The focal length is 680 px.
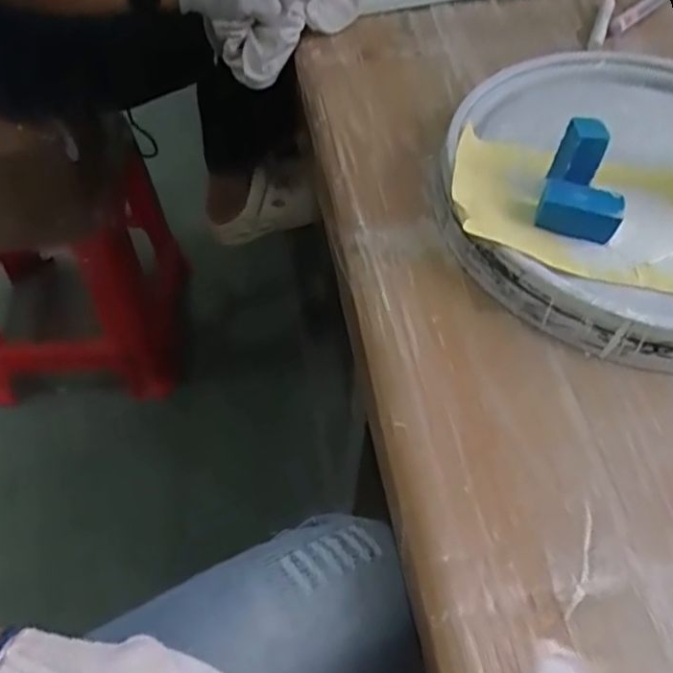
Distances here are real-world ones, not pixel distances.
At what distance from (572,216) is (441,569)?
239mm

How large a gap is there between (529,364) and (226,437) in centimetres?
94.1

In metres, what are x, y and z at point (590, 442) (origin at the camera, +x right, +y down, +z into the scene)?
(0.145, 0.060, 0.391)

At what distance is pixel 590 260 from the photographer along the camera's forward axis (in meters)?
0.444

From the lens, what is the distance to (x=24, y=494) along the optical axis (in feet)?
4.270

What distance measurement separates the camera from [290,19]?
2.036ft

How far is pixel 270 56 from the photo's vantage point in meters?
0.619

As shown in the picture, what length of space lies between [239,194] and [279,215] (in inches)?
3.18

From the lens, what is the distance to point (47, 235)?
93.7 centimetres

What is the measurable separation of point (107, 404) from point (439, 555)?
41.62 inches

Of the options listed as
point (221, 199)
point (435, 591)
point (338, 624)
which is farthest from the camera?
point (221, 199)

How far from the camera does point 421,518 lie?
14.48 inches

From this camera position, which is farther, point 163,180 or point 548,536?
point 163,180

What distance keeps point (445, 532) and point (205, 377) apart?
3.157 ft

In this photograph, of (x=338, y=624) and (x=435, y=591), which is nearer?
(x=435, y=591)

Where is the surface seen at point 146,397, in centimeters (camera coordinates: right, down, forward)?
(-35.8, 11.6, 128.5)

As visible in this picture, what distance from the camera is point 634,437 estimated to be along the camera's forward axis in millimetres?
394

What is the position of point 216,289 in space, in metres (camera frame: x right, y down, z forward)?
(-0.265, -0.104, 1.511)

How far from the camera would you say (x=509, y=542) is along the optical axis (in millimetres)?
358

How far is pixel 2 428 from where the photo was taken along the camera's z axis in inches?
50.82

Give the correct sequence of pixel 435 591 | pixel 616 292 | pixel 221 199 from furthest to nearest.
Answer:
pixel 221 199 > pixel 616 292 > pixel 435 591

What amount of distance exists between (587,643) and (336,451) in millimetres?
932

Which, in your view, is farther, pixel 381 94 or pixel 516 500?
pixel 381 94
